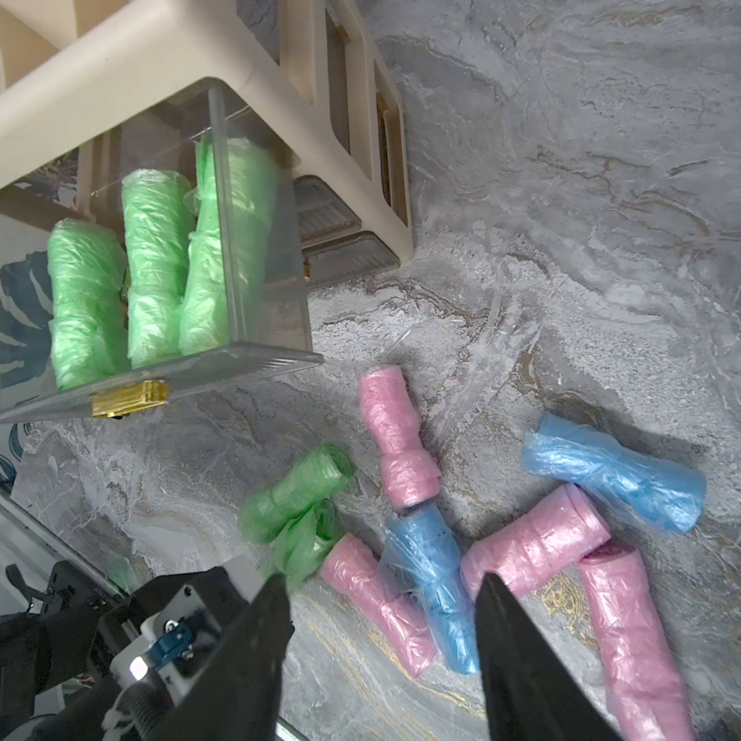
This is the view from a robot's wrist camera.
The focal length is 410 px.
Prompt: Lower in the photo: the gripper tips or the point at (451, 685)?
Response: In the photo, the point at (451, 685) appears lower than the gripper tips.

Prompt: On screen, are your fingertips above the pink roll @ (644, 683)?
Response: Yes.

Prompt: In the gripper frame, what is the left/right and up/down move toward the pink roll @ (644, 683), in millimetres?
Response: Aligning the claw with the pink roll @ (644, 683) in gripper coordinates takes 152 millimetres to the right and 179 millimetres down.

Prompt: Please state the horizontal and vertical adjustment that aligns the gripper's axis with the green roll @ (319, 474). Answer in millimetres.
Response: It's 57 millimetres to the left and 144 millimetres down.

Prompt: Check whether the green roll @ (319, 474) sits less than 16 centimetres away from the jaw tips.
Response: No

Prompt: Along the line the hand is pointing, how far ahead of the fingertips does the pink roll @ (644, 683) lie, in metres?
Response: Close to 0.079 metres.

